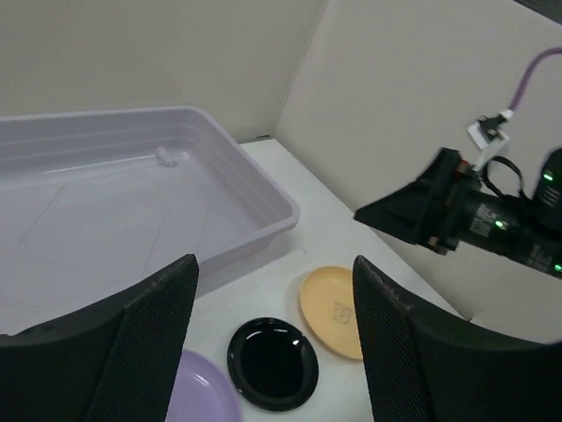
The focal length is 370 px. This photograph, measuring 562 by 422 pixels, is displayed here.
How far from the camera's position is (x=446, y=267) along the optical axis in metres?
0.853

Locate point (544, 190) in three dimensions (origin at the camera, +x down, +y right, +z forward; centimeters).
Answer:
(-1.8, 22.6, 31.1)

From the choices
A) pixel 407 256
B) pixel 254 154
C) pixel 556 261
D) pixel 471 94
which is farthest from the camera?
pixel 254 154

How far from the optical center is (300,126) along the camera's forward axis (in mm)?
1054

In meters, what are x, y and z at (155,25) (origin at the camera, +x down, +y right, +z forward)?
(-0.336, -0.228, 0.676)

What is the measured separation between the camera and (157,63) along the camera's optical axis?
0.732m

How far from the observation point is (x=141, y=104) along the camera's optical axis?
2.542 feet

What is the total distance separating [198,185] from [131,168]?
0.465 ft

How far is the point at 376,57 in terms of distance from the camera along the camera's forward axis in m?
0.842

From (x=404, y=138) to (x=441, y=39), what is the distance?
0.211 metres

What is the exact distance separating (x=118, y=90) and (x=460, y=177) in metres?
0.636

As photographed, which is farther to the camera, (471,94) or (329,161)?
(329,161)

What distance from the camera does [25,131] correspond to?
2.073 feet

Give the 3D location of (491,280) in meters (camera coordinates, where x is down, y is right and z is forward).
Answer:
(0.152, 0.458, 0.787)

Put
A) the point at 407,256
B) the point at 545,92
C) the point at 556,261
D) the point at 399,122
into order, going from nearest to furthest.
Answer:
the point at 556,261, the point at 545,92, the point at 399,122, the point at 407,256

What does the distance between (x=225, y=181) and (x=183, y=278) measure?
707 mm

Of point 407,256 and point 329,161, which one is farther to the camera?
point 329,161

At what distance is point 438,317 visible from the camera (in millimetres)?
83

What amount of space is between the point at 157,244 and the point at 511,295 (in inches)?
28.63

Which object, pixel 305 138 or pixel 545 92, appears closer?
pixel 545 92

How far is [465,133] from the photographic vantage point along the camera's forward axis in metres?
0.749

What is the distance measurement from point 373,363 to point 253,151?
0.926 metres

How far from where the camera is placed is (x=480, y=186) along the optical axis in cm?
37.7
